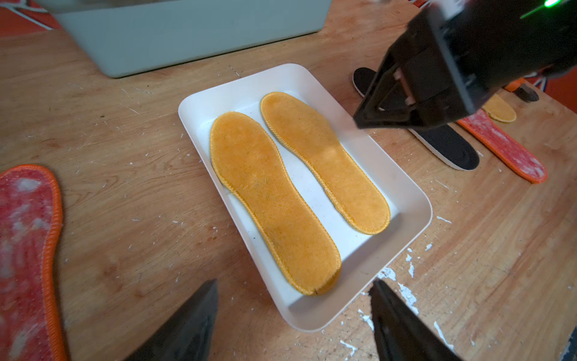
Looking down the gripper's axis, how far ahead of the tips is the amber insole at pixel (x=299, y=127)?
about 21.7cm
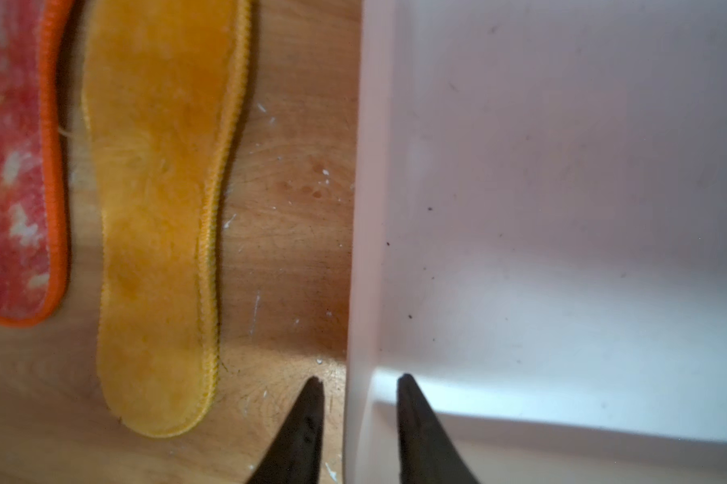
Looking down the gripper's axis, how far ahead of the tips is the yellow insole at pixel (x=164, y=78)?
about 8.2cm
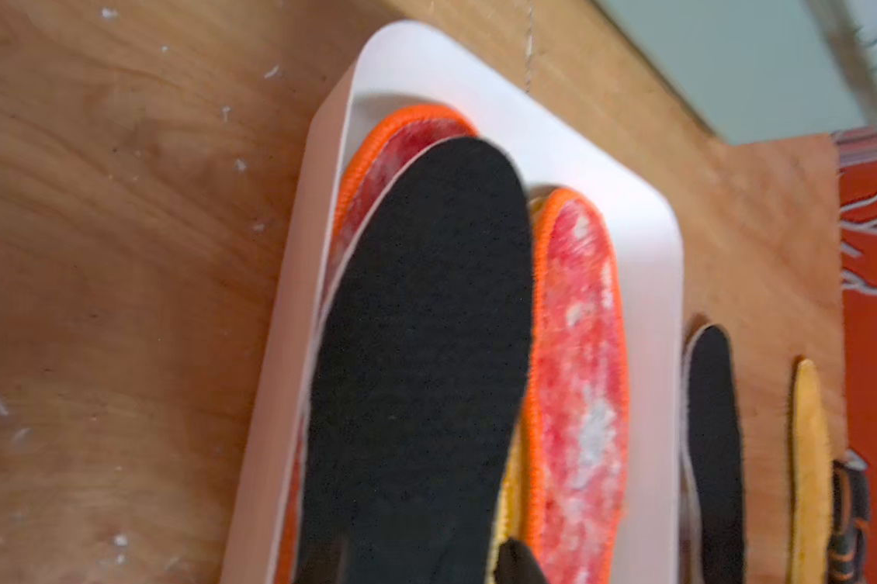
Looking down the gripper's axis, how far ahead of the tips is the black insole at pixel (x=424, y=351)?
about 6.2cm
